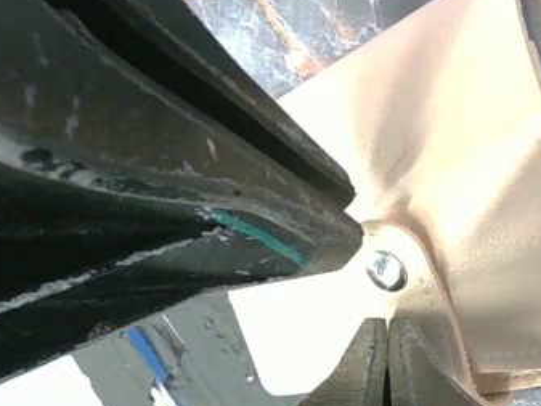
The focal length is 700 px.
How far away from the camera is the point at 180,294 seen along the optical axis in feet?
0.403

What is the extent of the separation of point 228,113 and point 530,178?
2.10 inches

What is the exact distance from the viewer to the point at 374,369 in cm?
10.6

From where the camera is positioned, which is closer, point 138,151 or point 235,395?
point 138,151

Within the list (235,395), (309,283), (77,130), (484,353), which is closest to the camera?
(77,130)

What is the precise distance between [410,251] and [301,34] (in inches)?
2.67

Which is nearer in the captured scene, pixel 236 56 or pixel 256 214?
pixel 256 214

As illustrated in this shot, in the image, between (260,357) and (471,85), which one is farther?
(260,357)

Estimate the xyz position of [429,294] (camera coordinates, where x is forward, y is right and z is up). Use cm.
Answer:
(13.6, 3.2, -1.8)

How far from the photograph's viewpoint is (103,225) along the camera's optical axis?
0.100m

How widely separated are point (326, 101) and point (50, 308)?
7.1 cm

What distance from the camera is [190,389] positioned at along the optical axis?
9.96 inches

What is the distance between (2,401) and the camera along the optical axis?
0.416 m

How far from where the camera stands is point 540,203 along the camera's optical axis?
0.381ft

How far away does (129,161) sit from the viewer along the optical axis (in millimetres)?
75

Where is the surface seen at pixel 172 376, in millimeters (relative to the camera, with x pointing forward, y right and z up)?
(259, -35, -64)

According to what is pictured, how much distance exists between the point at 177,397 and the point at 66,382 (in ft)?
0.318

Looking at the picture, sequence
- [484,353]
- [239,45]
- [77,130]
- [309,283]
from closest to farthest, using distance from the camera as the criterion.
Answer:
[77,130]
[484,353]
[309,283]
[239,45]

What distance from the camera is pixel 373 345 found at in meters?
0.119

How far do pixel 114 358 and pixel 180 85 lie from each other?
0.697 feet

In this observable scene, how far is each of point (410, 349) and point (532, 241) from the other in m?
0.030

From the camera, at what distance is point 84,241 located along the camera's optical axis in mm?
100

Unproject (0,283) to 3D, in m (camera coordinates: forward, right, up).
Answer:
(0.094, -0.033, -0.010)
